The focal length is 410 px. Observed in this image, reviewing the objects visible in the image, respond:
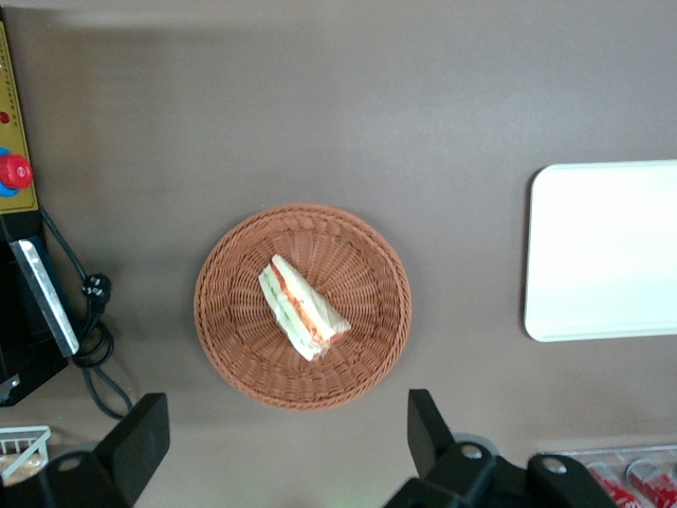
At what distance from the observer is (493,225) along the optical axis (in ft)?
1.973

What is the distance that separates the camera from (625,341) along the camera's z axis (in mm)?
646

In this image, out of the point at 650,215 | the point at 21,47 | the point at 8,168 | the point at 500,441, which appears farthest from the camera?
the point at 500,441

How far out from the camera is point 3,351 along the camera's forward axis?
491mm

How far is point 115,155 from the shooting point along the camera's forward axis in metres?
0.557

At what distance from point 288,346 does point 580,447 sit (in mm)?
515

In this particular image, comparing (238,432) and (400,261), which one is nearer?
(400,261)

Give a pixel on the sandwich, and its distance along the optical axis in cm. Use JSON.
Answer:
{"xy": [302, 310], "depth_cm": 50.9}

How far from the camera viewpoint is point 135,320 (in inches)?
23.71

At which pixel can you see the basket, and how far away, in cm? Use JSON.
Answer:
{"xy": [227, 348], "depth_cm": 58.1}

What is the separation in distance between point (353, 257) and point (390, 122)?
195 mm

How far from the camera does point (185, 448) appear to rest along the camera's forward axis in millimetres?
645

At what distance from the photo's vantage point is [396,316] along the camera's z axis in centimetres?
57.6

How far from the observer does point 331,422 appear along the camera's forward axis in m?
0.648

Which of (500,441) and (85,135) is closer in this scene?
(85,135)

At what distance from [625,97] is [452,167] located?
0.860 feet

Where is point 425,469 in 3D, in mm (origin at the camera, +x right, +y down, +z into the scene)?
(24, 60, 117)

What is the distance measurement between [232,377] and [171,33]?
46.5cm

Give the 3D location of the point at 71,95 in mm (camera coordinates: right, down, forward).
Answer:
(-358, -217, 541)
